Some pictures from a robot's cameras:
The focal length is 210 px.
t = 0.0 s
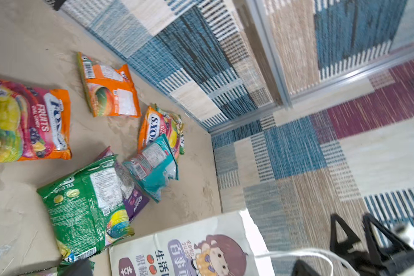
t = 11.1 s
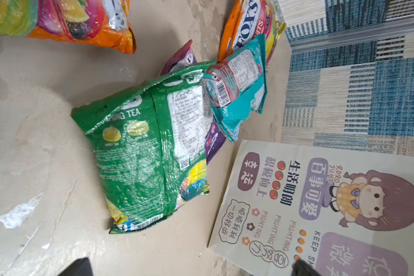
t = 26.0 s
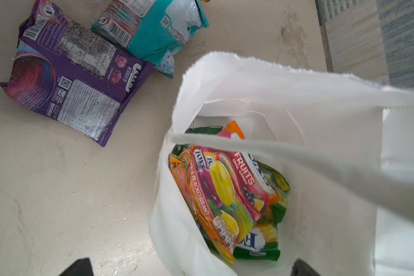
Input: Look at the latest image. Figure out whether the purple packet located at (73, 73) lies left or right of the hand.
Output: left
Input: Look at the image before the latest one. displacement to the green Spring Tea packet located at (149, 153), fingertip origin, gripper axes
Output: left by 3.3 centimetres; up by 0.6 centimetres; forward by 10.1 centimetres
